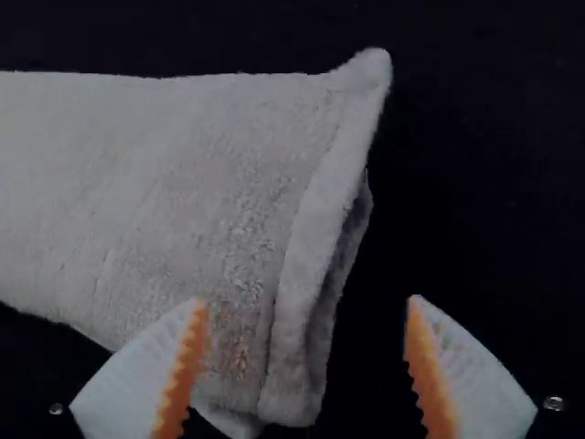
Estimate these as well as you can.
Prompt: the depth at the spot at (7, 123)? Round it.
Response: roughly 9 in

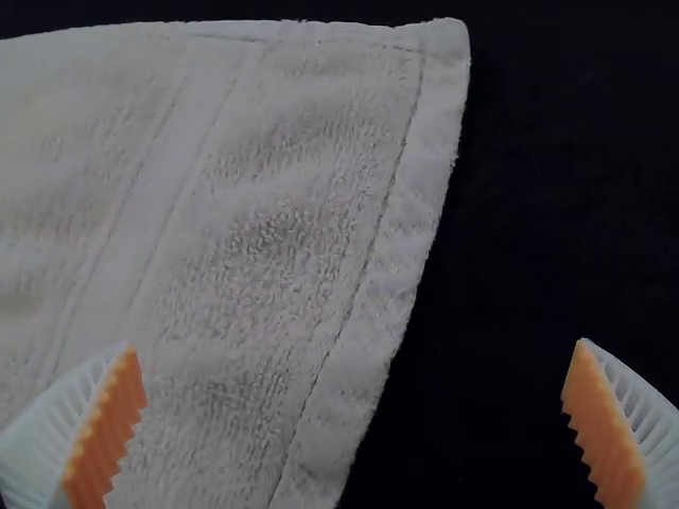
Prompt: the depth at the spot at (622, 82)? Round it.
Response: roughly 7 in

